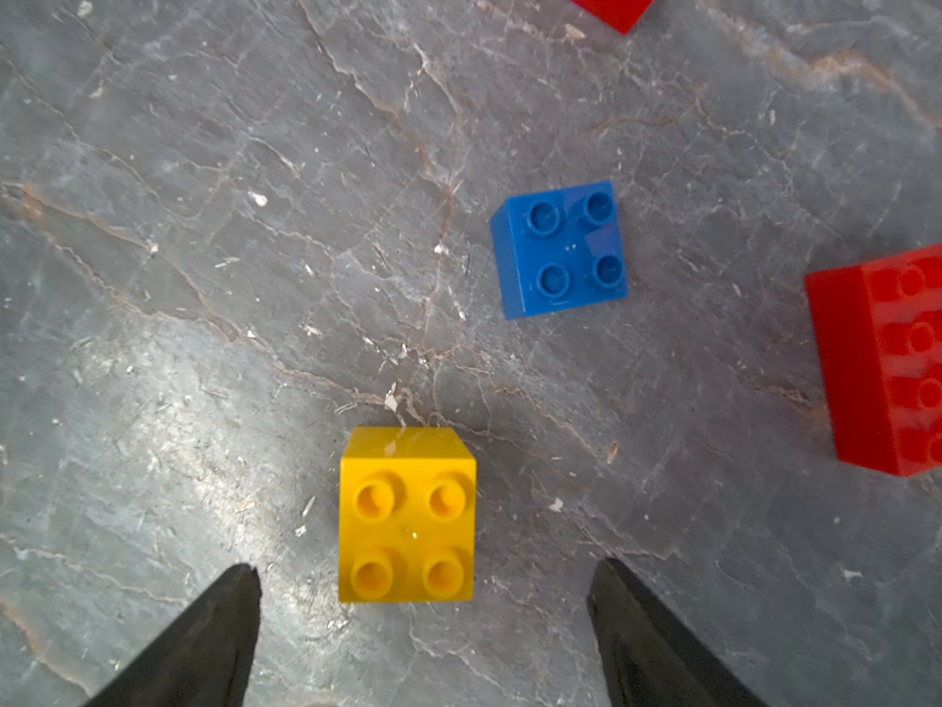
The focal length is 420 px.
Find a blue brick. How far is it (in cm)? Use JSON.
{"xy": [555, 231], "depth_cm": 11.8}
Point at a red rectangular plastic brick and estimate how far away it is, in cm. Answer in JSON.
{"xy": [895, 325], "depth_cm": 12.8}
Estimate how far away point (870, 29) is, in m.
0.15
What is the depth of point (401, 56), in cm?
13.1
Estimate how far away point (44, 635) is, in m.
0.13
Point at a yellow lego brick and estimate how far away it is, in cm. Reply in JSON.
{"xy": [406, 496], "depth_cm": 9.8}
